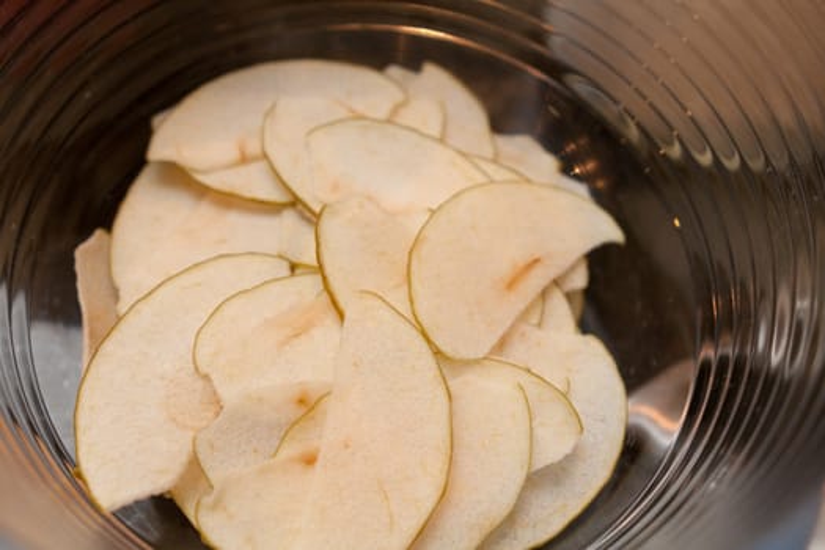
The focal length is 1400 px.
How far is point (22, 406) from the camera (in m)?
0.332
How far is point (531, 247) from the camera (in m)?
0.362
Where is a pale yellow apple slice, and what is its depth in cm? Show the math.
Position in the image: (156, 384)
Edge pixels: (96, 500), (219, 258)
Span in the image = √((219 - 96)² + (500 - 258)²) = 271 px
Physical span ≈ 6.5 cm
Distance = focal length · physical span / span in the image = 1400 · 6.5 / 271 = 33.6 cm
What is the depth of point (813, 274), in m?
0.340
